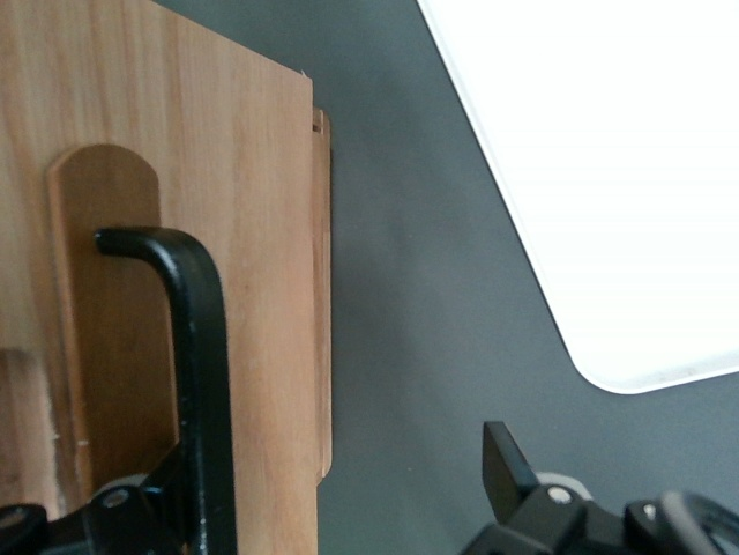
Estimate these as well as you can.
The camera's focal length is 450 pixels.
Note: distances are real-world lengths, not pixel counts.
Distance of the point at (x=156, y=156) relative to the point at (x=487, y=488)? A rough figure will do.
About 14 cm apart.
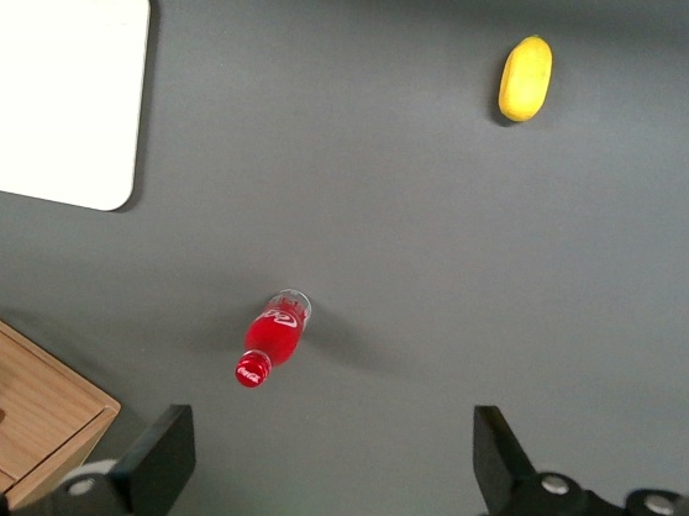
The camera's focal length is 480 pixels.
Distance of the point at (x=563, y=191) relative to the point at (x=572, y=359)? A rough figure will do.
About 22 cm apart.
